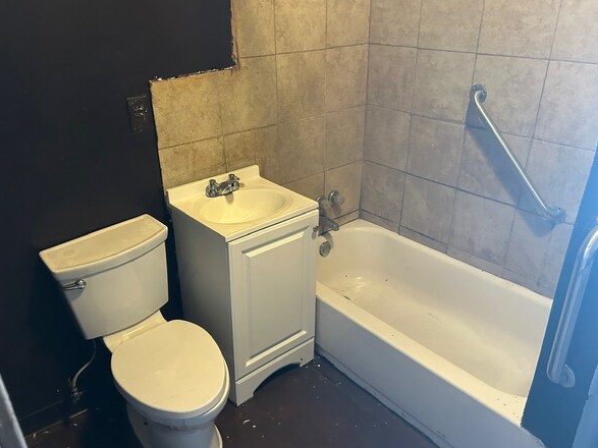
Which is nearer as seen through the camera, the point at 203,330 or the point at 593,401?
the point at 593,401

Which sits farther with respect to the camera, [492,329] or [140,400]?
[492,329]

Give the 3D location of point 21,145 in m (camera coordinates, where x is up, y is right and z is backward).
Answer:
(0.24, -0.85, -1.58)

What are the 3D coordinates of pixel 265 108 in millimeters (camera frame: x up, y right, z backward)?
(481, -140, -2166)

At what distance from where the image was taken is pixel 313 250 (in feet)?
6.71

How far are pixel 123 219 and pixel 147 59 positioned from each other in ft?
1.88

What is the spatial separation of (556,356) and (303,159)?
1461 mm

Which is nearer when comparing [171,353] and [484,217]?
[171,353]

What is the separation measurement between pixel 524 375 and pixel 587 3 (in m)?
1.37

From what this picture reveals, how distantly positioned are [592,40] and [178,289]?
1760 mm

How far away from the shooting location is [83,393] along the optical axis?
79.1 inches

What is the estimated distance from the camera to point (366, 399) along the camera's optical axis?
210 cm

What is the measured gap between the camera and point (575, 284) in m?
1.14

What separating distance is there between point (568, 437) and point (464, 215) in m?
1.09

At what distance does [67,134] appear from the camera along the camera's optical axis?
166 centimetres

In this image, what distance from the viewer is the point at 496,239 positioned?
221cm

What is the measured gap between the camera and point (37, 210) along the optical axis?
167 centimetres

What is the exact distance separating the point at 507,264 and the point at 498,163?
0.44m

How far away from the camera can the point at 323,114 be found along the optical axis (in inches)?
94.1

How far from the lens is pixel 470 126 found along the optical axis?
216cm

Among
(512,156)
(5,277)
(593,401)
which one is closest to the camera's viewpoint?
(593,401)

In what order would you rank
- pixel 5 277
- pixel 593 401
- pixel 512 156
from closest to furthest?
pixel 593 401 → pixel 5 277 → pixel 512 156

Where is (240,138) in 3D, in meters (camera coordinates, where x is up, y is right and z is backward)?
(0.35, -0.24, -2.13)
